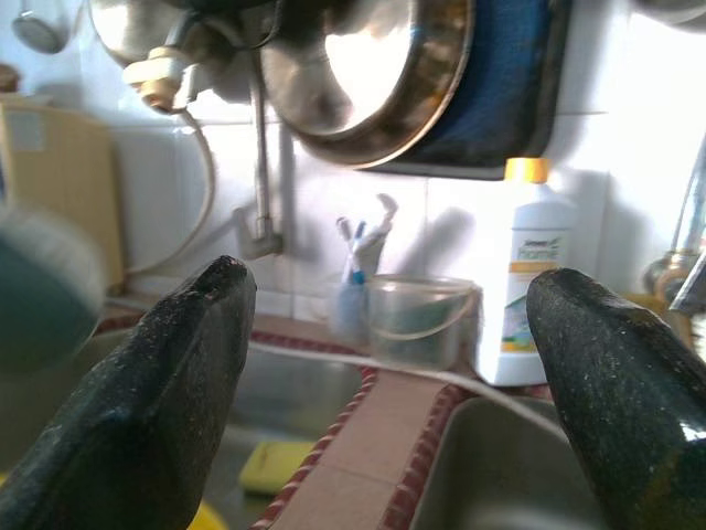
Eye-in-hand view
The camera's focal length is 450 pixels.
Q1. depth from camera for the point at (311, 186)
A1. 60.1 centimeters or so.

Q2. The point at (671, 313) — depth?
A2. Roughly 43.6 centimeters.

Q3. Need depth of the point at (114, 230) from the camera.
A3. That's 70.9 centimeters.

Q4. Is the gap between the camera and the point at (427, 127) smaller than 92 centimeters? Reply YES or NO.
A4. YES

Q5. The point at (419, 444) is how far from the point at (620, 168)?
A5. Just about 35.0 centimeters.

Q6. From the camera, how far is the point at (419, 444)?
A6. That's 36.2 centimeters.

